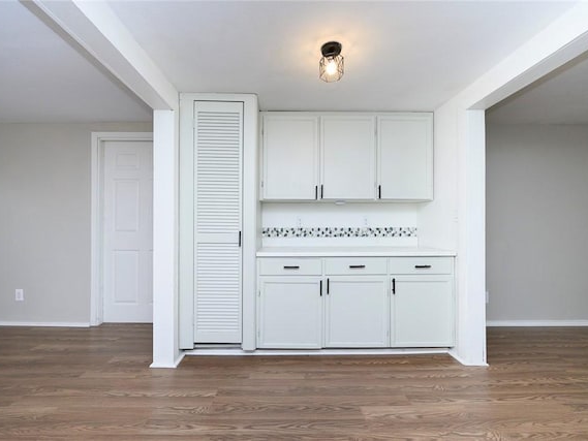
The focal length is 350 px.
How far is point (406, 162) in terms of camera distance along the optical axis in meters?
3.22

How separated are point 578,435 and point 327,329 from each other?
1.60 metres

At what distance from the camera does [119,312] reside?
12.2 feet

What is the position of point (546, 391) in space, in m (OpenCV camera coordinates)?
(1.63, 1.11, 2.31)

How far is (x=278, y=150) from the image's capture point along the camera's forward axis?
10.3 ft

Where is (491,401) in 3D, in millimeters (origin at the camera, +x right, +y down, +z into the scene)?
(1217, 1117, 2194)

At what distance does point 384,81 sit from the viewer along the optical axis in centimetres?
256

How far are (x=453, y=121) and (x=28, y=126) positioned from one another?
13.6 feet

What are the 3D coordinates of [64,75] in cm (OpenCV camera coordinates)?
(-166, -105, 249)

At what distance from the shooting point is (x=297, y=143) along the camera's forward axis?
3154 mm

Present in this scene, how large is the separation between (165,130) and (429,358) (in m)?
2.75

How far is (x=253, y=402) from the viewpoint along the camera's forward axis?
2.14 m

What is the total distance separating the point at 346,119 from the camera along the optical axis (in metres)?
3.18

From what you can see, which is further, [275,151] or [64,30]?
[275,151]

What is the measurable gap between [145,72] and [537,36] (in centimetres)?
227

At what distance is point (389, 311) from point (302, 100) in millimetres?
1894

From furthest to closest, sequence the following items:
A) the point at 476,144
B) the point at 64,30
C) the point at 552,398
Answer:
the point at 476,144
the point at 552,398
the point at 64,30

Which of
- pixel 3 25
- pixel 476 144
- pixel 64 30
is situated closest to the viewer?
pixel 64 30

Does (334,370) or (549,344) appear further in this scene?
(549,344)

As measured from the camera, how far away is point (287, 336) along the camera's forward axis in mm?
2871

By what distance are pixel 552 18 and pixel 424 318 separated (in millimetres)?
2165

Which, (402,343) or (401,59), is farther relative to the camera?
(402,343)

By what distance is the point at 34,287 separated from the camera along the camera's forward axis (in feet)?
11.8
